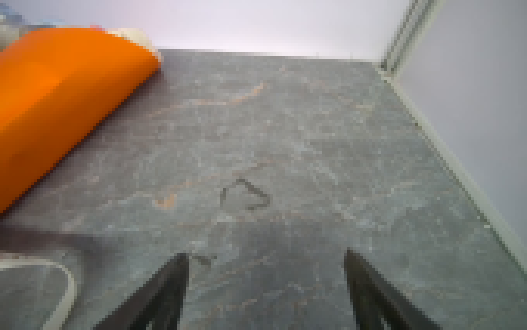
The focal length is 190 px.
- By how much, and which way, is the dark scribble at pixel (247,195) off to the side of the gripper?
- 1.6 cm left
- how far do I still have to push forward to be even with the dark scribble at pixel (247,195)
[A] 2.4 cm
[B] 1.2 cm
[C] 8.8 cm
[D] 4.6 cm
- C
